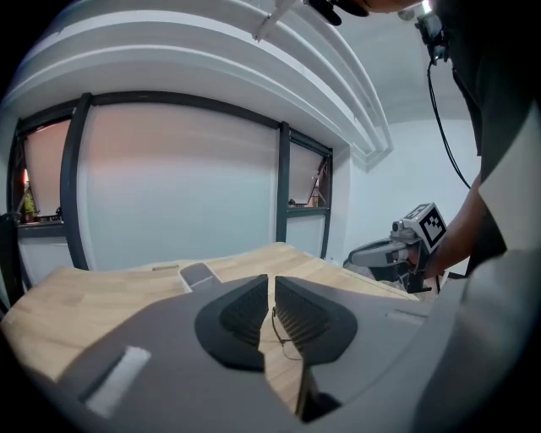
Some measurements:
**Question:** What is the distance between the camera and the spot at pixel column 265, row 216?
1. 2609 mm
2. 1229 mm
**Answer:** 2.

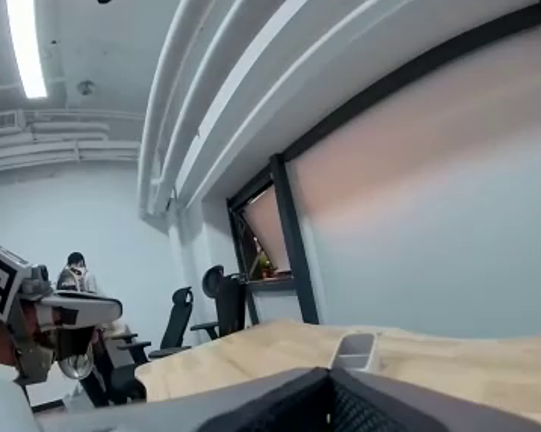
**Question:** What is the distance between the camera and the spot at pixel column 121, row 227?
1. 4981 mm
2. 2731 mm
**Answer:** 2.

